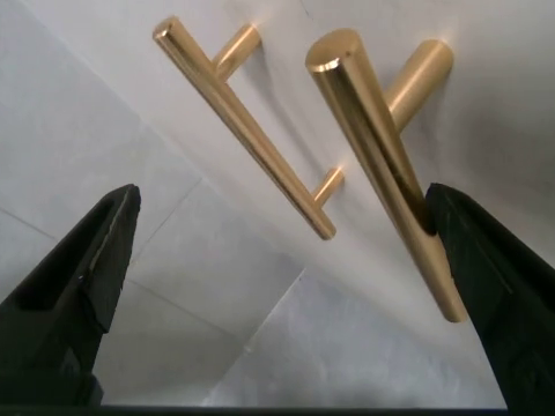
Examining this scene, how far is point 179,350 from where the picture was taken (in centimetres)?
72.1

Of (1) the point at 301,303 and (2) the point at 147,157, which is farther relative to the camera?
(1) the point at 301,303

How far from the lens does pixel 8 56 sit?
397mm

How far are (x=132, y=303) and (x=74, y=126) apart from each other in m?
0.30

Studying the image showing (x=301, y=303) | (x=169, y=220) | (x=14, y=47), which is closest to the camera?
(x=14, y=47)

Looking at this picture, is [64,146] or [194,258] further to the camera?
[194,258]

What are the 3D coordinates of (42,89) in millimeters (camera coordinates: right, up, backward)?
(-276, 139, -427)

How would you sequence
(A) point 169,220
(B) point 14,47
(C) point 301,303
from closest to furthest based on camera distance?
(B) point 14,47 < (A) point 169,220 < (C) point 301,303

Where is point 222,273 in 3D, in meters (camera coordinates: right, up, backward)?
(-0.102, -0.122, -0.700)

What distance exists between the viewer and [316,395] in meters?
0.72

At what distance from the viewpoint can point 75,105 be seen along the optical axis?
45.3 centimetres

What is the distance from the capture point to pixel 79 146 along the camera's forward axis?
47.3 centimetres

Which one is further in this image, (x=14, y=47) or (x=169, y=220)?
(x=169, y=220)

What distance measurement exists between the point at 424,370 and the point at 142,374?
50.2 centimetres

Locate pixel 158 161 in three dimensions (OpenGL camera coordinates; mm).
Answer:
(-173, 68, -544)

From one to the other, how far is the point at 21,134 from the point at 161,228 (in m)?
0.23

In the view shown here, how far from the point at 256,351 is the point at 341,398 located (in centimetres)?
21.4

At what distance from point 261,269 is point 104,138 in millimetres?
398

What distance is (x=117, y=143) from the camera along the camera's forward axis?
19.66 inches

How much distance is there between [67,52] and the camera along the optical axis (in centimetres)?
42.7

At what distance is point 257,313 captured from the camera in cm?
80.0

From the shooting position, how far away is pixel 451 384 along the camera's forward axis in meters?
0.62

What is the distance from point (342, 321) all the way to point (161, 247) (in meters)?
0.39
